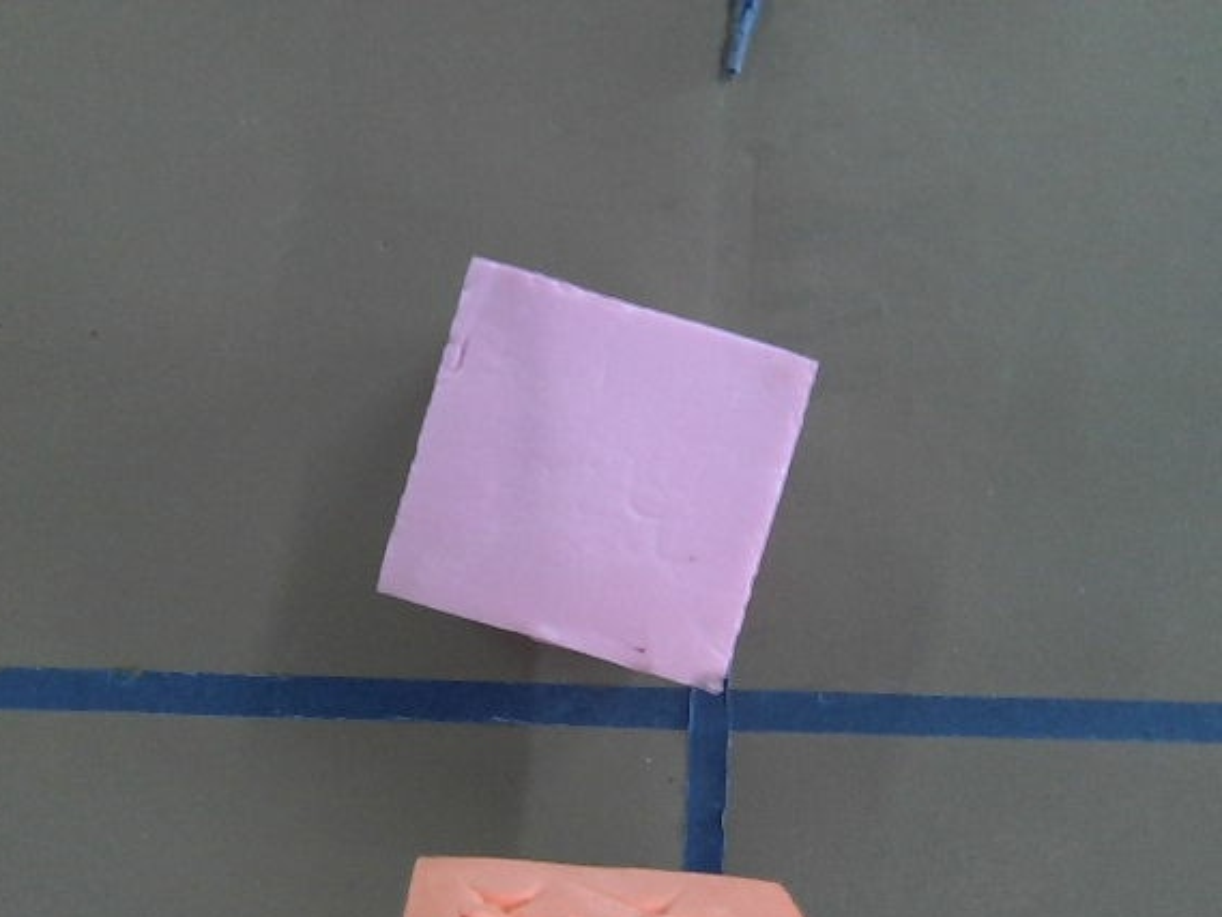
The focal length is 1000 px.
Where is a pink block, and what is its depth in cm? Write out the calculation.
Position in the image: (600, 471)
Endpoints: (424, 423), (768, 526)
Size in the image = √((768 - 424)² + (526 - 423)²) = 359 px
Physical size ≈ 6.1 cm
Distance = focal length × physical size / size in the image = 1000 × 6.1 / 359 = 17.0 cm
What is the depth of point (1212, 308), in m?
0.234
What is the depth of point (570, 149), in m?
0.227
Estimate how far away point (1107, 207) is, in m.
0.232
